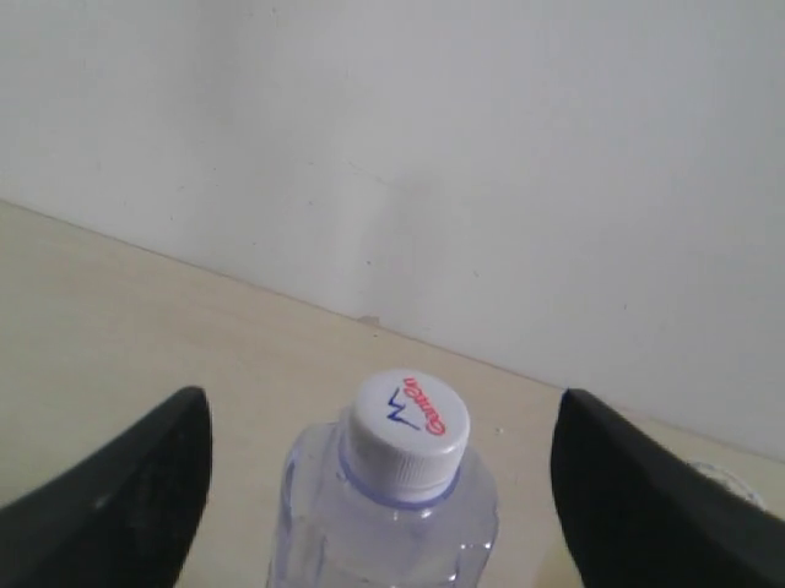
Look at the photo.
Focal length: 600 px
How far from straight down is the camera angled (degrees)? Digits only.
59
